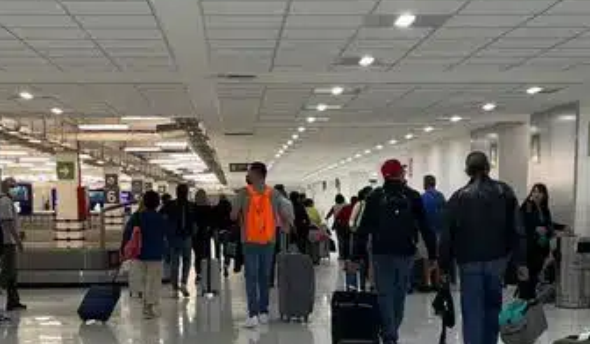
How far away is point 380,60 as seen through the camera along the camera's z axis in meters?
10.3

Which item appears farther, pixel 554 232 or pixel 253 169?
pixel 554 232

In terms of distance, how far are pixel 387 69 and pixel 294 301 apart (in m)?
3.55

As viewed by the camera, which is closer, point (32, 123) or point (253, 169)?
point (253, 169)

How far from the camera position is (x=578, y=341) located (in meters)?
4.40

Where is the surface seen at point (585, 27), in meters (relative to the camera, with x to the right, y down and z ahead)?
(3.05, -1.51, 8.38)

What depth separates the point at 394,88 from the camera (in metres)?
12.7

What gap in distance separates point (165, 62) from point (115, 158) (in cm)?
2396

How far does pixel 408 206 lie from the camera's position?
727cm

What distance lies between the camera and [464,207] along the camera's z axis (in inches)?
260

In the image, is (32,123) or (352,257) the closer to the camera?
(352,257)

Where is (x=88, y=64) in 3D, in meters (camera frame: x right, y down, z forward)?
(-2.70, -1.41, 10.19)

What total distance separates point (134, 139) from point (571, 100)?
18200 mm

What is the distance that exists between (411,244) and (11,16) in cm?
437

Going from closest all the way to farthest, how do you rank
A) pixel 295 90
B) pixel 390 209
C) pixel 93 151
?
pixel 390 209 → pixel 295 90 → pixel 93 151

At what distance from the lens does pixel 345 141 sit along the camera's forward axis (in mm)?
24716

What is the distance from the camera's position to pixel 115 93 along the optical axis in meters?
12.8

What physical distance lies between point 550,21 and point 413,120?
10.2 m

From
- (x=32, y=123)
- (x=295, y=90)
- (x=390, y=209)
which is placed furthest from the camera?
(x=32, y=123)

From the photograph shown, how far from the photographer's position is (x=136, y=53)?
31.2 feet

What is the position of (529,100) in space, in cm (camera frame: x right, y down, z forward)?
(429, -129, 1452)

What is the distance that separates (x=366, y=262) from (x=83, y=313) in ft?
12.8

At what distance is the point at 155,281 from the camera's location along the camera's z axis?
421 inches
